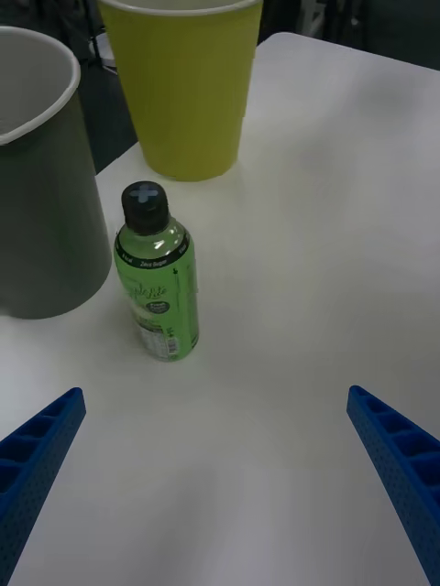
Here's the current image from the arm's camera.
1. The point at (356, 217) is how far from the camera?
about 52.5 cm
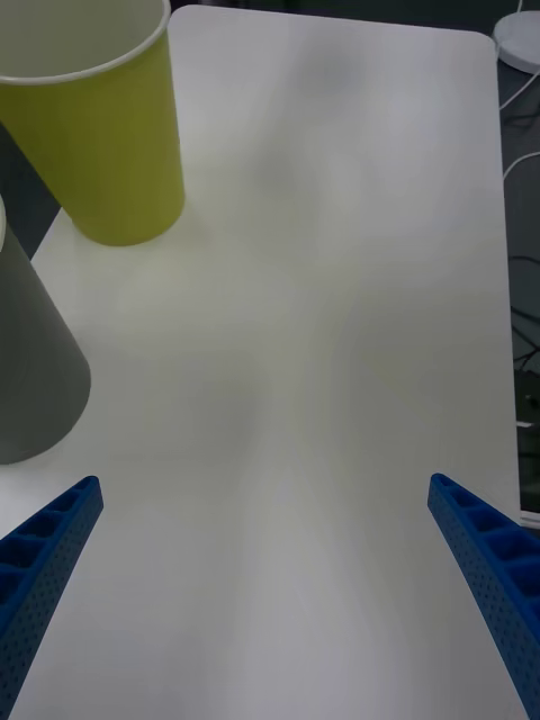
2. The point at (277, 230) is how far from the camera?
about 58.9 cm
